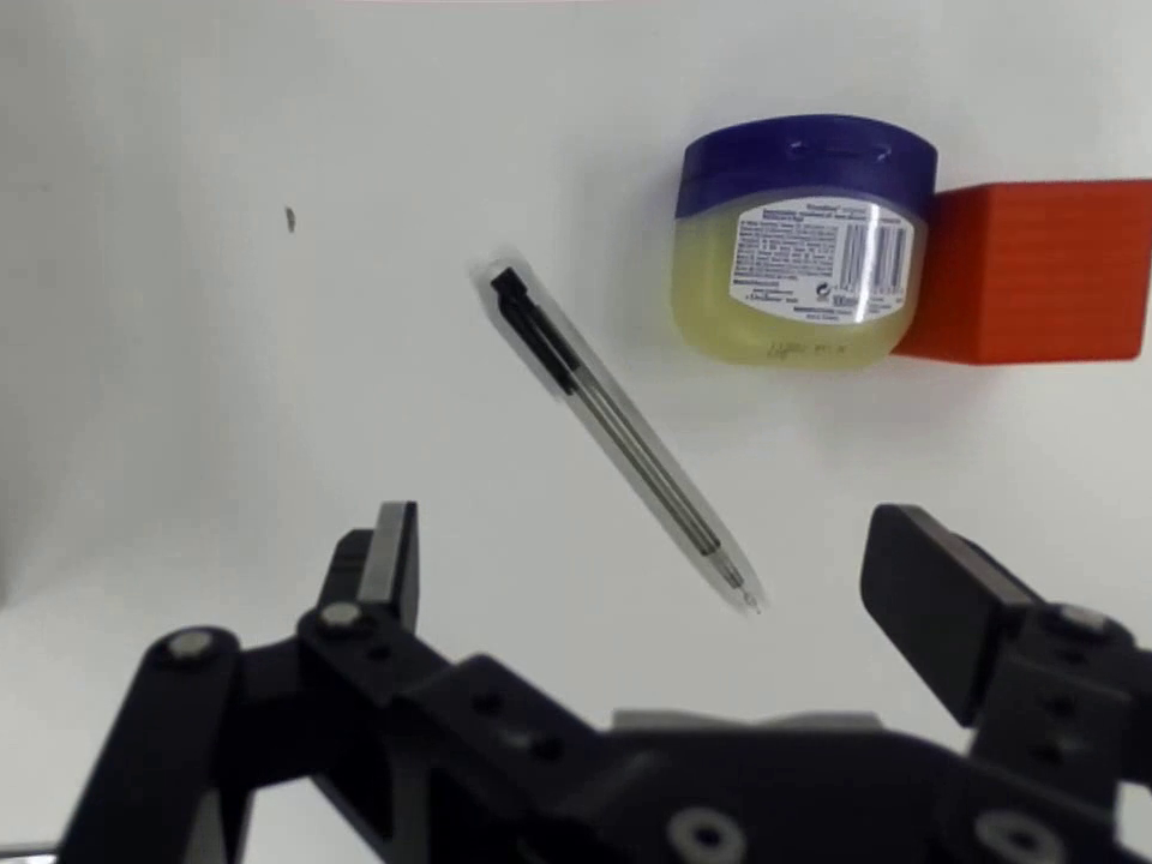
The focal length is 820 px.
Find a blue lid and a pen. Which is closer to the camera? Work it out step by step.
Blue lid: pixel (838, 151), depth ~ 22.3 cm
Pen: pixel (725, 568), depth ~ 28.9 cm
Depths: 22.3 < 28.9
Closer to the camera: blue lid
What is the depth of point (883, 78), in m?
0.26
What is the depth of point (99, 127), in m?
0.25
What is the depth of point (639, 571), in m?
0.29
